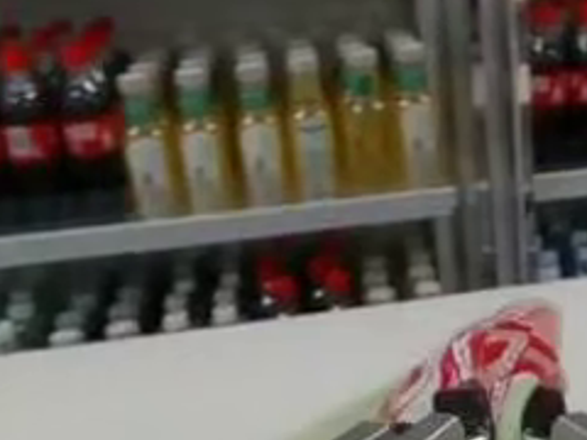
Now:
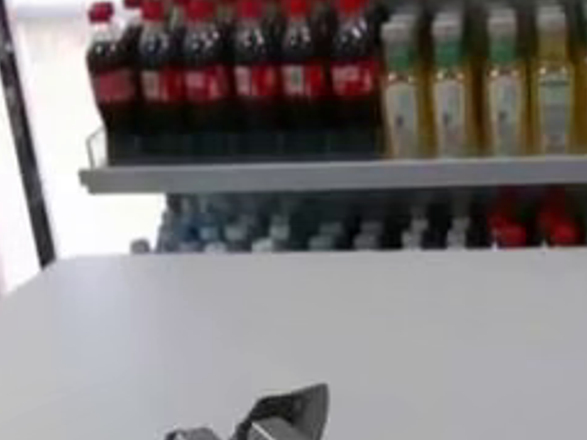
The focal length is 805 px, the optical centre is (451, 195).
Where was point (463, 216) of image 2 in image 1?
[231, 271]
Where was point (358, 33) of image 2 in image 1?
[92, 86]
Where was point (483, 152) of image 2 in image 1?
[243, 204]
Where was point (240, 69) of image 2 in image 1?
out of view
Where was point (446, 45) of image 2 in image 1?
[192, 94]
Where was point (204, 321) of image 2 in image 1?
out of view
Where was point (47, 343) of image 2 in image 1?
out of view
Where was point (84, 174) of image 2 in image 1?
out of view
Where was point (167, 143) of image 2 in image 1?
out of view
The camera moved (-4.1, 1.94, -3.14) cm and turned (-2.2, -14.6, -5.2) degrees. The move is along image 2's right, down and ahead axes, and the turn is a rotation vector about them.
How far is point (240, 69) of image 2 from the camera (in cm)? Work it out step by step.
Same point in image 1: out of view, so can't triangulate
Depth by eye: about 114.1 cm
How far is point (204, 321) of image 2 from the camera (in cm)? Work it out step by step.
Same point in image 1: out of view, so can't triangulate
Depth by eye: about 53.6 cm
